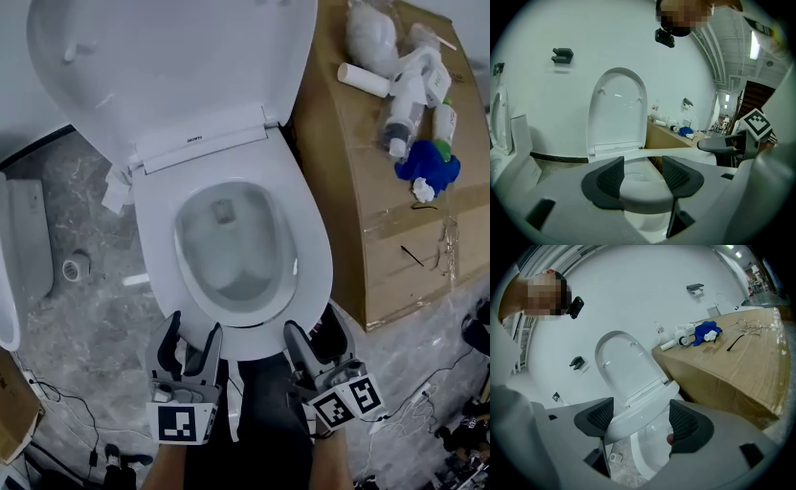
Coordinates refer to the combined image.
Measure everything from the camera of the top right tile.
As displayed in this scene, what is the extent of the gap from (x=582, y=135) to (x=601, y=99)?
0.48 metres

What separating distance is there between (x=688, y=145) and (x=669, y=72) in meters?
0.94

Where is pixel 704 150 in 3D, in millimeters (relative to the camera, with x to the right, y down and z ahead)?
(138, 65, 124)

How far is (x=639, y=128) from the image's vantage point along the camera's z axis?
53.3 centimetres

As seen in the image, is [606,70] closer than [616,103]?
No

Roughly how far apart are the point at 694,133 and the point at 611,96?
721 mm

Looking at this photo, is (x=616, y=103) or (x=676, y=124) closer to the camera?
(x=616, y=103)

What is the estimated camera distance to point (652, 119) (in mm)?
650

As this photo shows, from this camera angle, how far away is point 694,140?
0.42 m

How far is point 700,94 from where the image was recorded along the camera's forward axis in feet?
4.81

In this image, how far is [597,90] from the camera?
0.33 meters

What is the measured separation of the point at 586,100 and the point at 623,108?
1.221 ft

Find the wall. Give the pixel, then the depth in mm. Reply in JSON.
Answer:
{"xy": [691, 72], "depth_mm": 1053}

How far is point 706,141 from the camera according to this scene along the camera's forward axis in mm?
129

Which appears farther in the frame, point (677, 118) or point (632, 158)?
point (677, 118)

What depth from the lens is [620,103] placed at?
42.9 centimetres

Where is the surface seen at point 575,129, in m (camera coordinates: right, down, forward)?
(-0.616, 0.080, 0.525)

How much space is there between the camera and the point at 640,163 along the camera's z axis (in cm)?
39.9
